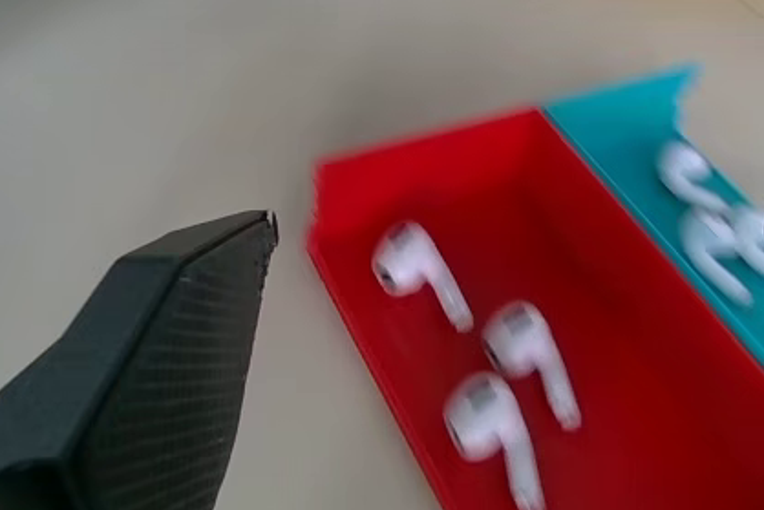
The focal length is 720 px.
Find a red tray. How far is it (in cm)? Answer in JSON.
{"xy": [686, 421], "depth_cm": 22.8}
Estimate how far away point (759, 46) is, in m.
0.40
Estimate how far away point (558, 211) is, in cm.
26.6
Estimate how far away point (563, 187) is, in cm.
25.8
